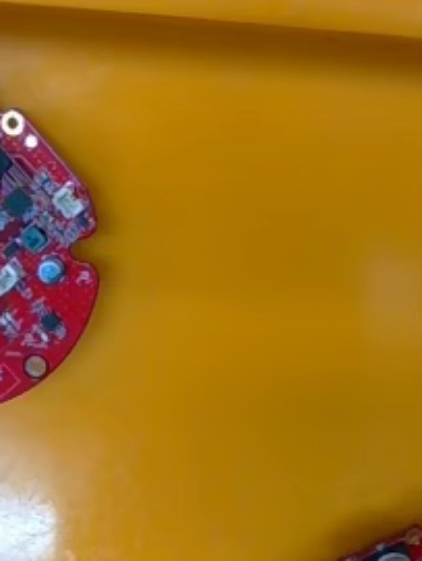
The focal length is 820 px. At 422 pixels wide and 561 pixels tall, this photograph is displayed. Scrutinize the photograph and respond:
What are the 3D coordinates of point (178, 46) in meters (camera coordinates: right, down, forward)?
(-0.009, -0.064, 0.223)

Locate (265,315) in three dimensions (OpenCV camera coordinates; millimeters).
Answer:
(17, 11, 253)

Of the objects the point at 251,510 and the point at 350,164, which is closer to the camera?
the point at 350,164

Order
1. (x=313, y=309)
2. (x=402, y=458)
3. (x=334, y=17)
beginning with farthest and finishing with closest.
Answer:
(x=402, y=458) > (x=313, y=309) > (x=334, y=17)

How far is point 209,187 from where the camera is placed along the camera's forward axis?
9.34 inches

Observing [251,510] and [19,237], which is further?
[251,510]

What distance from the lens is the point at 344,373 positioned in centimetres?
26.3

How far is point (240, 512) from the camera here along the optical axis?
0.914 ft

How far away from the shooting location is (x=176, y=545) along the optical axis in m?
0.281

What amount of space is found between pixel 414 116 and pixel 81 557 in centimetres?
18.1

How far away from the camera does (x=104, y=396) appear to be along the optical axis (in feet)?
0.847

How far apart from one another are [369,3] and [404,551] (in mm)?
192

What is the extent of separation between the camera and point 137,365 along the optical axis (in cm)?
25.5

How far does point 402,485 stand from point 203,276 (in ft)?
0.339

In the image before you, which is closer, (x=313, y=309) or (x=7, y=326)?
(x=7, y=326)

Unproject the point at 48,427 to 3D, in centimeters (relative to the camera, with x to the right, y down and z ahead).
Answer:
(-5.3, 4.8, 26.0)

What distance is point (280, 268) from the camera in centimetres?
24.8

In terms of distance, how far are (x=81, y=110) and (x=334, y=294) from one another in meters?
0.094

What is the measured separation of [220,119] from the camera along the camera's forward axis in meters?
0.231

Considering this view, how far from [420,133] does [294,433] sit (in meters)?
0.103

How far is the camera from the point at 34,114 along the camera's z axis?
225mm

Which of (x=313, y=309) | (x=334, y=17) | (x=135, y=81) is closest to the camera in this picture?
(x=334, y=17)

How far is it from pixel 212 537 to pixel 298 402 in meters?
0.059
